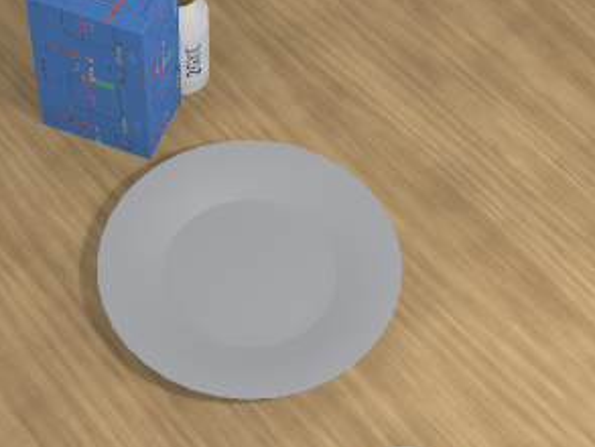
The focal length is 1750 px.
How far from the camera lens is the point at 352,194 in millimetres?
1412

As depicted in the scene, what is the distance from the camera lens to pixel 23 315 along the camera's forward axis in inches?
53.43

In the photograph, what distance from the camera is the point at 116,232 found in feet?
4.54

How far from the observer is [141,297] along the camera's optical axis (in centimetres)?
135.7

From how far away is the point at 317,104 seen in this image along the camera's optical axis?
1479 millimetres

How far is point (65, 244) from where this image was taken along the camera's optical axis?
4.574ft

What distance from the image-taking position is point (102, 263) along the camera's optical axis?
136.6 cm

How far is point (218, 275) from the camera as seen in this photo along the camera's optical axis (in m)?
1.38

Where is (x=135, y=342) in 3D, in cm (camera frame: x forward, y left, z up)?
(132.9, 12.3, -9.0)

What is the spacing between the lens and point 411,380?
1337 mm
